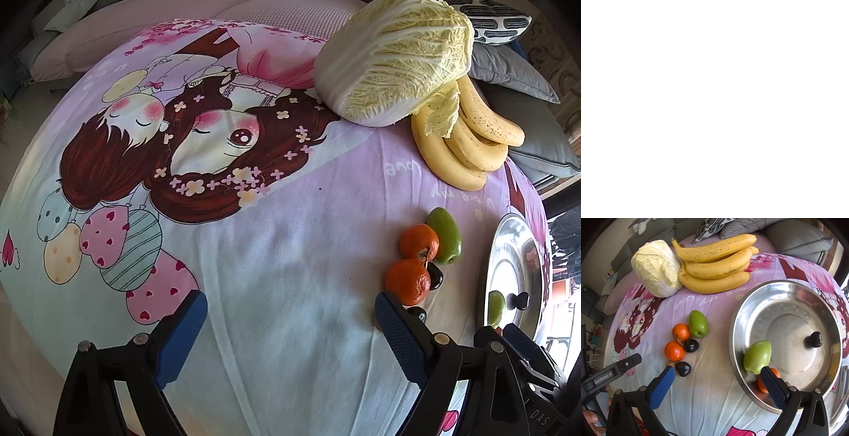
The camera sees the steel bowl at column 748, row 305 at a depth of 166 mm.
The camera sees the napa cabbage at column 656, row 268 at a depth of 150 mm.
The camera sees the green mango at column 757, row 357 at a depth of 129 mm.
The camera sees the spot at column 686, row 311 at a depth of 223 mm.
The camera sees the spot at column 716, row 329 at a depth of 193 mm.
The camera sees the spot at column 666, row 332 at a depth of 221 mm.
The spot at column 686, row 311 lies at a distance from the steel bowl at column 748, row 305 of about 135 mm.
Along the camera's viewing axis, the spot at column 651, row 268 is 142 mm out.
